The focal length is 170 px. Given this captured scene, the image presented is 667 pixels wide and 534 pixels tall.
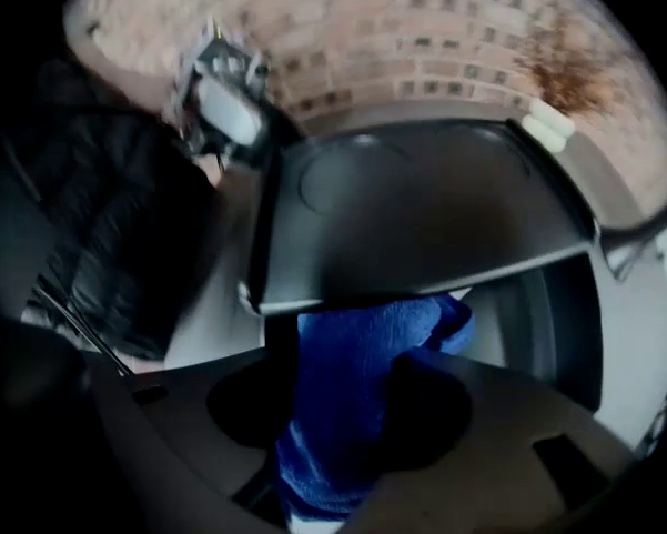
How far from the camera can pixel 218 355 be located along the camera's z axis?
17.8 centimetres

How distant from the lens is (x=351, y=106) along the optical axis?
0.260 metres

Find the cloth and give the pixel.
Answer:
[355, 345]

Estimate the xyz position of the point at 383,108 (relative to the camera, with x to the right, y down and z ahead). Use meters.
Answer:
(0.093, -0.294, 0.230)

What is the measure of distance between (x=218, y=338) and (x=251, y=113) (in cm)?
24.3

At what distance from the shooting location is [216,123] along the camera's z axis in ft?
0.289

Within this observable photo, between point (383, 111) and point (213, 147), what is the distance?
0.285 meters

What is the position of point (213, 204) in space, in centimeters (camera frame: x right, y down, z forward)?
(-24.2, -12.3, 28.3)

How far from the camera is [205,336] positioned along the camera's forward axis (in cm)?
19.4

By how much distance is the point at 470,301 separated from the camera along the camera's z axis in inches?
4.73

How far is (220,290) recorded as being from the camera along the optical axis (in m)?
0.207

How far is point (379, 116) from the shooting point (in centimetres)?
22.7

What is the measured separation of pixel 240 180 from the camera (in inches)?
10.98
